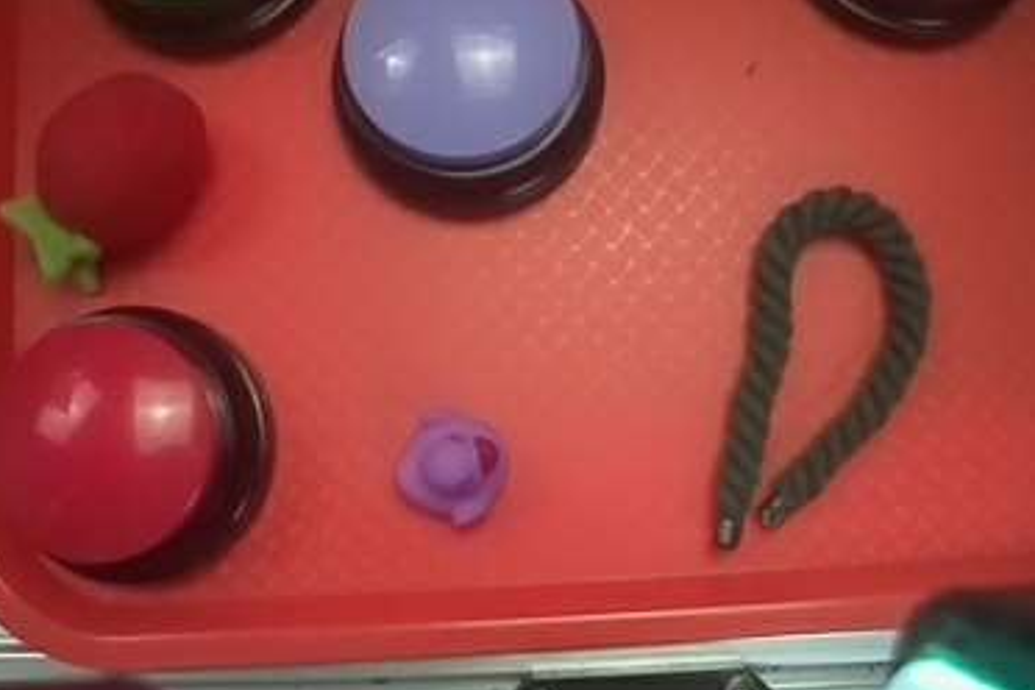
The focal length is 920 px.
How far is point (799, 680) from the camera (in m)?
0.281
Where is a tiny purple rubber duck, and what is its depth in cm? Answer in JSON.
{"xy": [452, 468], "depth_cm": 26.8}
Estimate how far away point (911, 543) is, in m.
0.289
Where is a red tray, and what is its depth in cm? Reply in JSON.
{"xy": [607, 563], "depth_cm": 28.8}
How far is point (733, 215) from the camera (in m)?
0.298
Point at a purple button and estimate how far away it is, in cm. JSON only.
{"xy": [468, 68], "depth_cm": 26.2}
